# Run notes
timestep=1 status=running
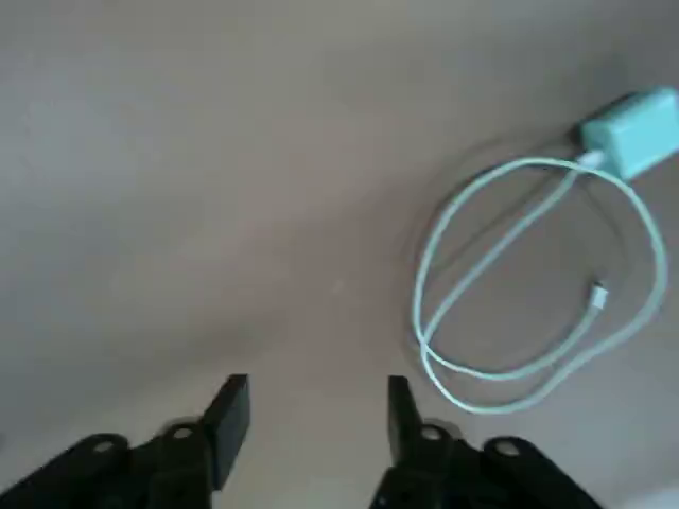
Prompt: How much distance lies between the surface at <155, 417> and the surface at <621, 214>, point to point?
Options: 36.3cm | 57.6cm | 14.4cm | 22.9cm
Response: 36.3cm

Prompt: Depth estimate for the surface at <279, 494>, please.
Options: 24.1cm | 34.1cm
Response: 34.1cm

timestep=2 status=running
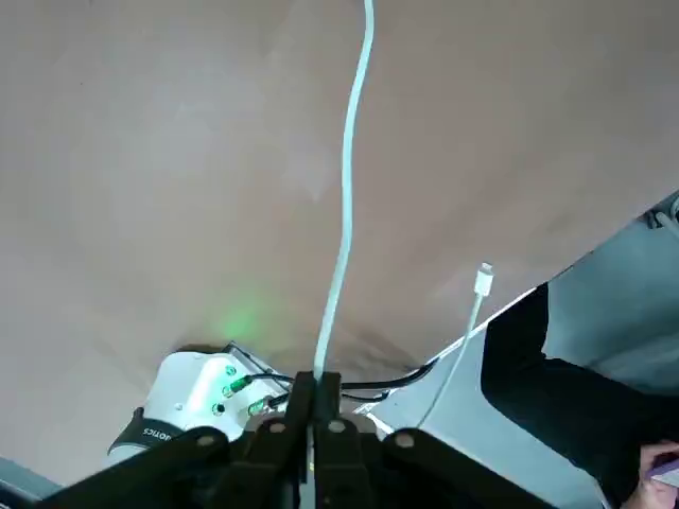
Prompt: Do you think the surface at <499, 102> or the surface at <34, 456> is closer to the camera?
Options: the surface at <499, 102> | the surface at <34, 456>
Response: the surface at <499, 102>

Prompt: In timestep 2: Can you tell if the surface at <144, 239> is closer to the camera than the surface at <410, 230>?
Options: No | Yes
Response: No

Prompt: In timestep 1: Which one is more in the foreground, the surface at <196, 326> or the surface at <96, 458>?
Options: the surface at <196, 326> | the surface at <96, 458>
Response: the surface at <96, 458>

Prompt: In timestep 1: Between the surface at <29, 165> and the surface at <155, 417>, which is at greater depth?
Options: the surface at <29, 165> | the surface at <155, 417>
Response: the surface at <155, 417>

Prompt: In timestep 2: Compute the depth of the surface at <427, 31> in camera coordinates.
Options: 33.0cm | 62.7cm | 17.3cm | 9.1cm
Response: 33.0cm

